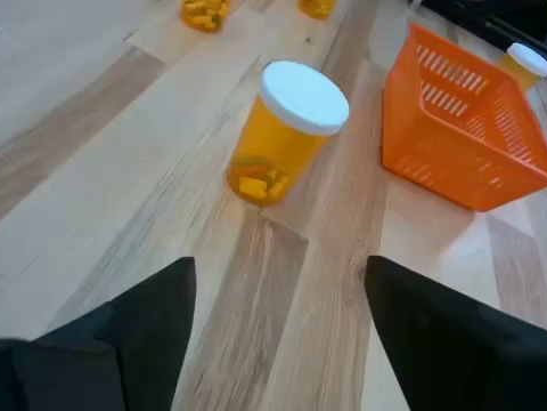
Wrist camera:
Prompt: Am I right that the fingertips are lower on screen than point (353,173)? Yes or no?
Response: yes

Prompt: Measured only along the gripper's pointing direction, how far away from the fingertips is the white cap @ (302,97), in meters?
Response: 0.08 m

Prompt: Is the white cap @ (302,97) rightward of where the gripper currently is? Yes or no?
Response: yes

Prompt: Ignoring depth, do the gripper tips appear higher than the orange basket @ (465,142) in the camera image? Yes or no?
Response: no

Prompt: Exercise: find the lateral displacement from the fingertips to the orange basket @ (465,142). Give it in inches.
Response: 5 in right

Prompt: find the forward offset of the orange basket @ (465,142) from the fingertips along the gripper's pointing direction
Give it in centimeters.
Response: 14 cm

